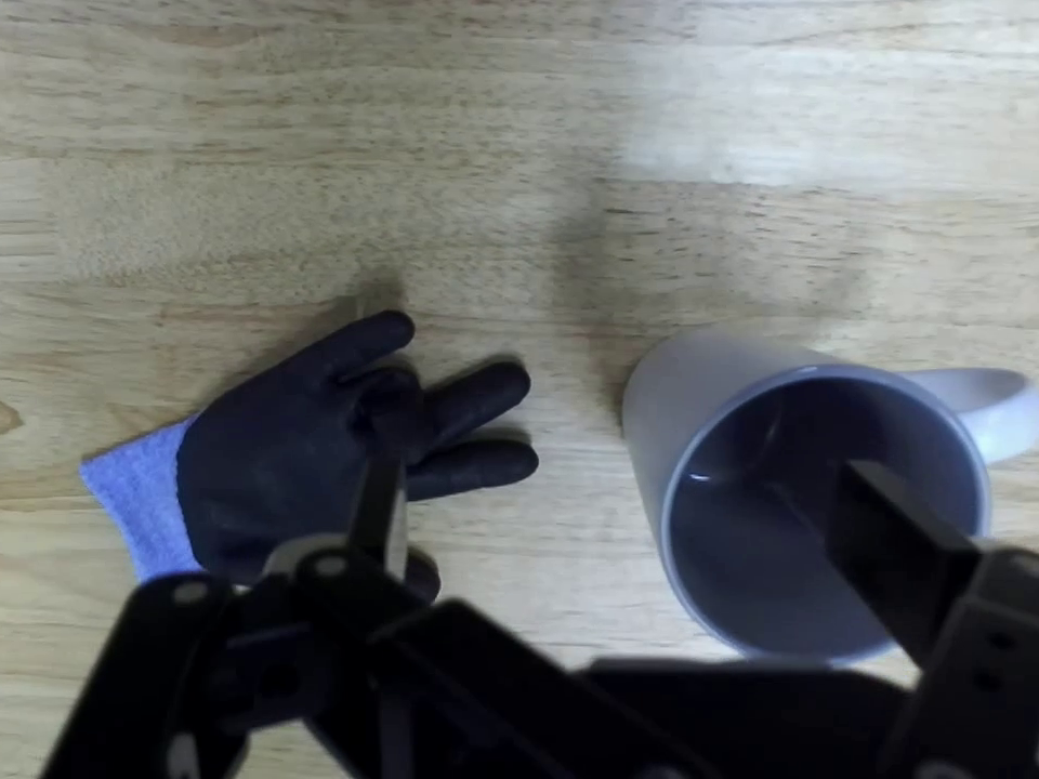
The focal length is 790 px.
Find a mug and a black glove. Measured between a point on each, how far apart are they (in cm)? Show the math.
Mug: pixel (726, 517), depth ~ 30.0 cm
Black glove: pixel (279, 441), depth ~ 32.4 cm
Gap across the image ~ 17.7 cm
Depth gap = 32.4 - 30.0 = 2.4 cm
Straight-line distance = sqrt(gap across the image**2 + depth gap**2) = sqrt(17.7**2 + 2.4**2) = 17.9 cm
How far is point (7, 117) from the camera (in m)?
0.32
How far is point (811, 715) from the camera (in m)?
0.09
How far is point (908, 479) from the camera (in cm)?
23.1
